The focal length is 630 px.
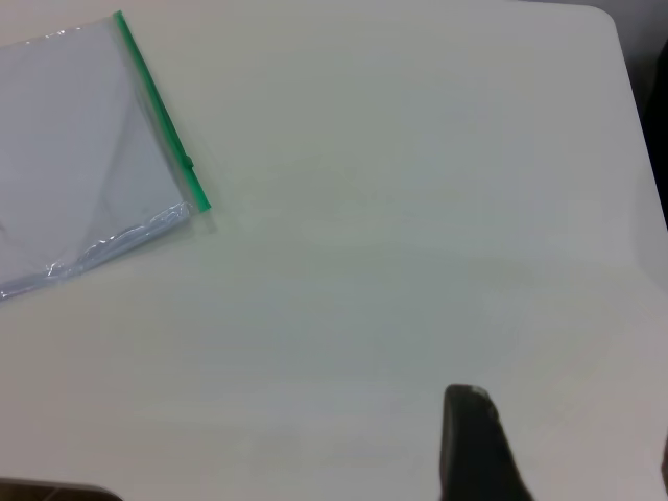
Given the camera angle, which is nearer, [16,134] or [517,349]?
[517,349]

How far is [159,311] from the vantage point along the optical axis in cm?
51.2

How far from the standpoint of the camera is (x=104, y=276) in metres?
0.529

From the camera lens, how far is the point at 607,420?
1.542 ft

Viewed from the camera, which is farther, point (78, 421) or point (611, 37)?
point (611, 37)

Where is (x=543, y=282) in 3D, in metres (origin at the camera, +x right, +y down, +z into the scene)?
(0.178, 0.022, 0.530)

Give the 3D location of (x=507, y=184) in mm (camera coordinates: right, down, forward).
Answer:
(164, -66, 584)

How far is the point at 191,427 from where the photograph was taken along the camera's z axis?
0.463 meters

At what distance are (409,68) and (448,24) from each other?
0.084 m

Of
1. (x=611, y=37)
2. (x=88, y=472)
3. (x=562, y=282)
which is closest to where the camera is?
(x=88, y=472)

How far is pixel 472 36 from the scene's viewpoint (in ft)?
2.265

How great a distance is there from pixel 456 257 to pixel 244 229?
7.26 inches

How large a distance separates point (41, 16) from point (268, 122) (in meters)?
0.299

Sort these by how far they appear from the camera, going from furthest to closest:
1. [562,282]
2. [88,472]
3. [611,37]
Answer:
[611,37] → [562,282] → [88,472]

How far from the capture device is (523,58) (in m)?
0.672

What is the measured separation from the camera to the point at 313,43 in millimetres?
681

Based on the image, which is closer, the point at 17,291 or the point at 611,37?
the point at 17,291

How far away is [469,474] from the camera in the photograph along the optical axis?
0.093 m

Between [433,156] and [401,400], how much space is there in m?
0.242

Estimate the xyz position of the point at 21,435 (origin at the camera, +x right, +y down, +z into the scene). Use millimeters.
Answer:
(-220, 129, 460)

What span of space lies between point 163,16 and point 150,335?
0.383m

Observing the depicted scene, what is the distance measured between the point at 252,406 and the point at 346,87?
0.341 metres

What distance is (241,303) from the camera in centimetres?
51.6
